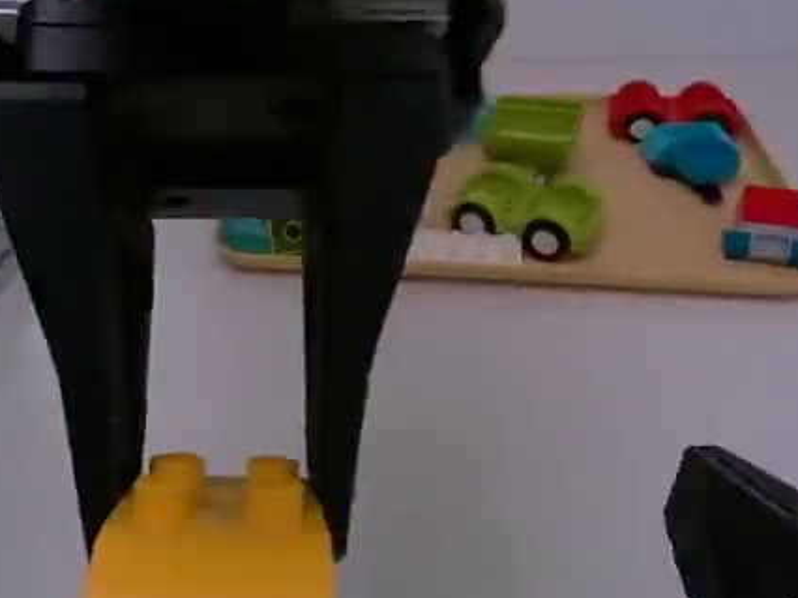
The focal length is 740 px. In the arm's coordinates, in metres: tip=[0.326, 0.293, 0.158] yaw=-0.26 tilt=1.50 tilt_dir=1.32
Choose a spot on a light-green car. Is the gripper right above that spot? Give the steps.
Light-green car: at (527, 210)
Where the gripper would land: (329, 543)
Offset right in the picture ≈ 0.117 m
Offset up in the picture ≈ 0.345 m
Picture right, in the arm's axes = (cos(yaw), sin(yaw)) = (cos(-0.26), sin(-0.26)) = (0.966, -0.257)
Picture up, in the arm's axes = (-sin(yaw), cos(yaw)) = (0.257, 0.966)
Move = offset right × picture right + offset up × picture up = 0.117 × (0.966, -0.257) + 0.345 × (0.257, 0.966) = (0.202, 0.303) m
Target = tip + move = (0.326, 0.293) + (0.202, 0.303) = (0.528, 0.596) m
Distance to move = √(0.202² + 0.303²) = 0.364 m
Lined up (within 0.02 m)? 0.364 ≥ 0.02, so no
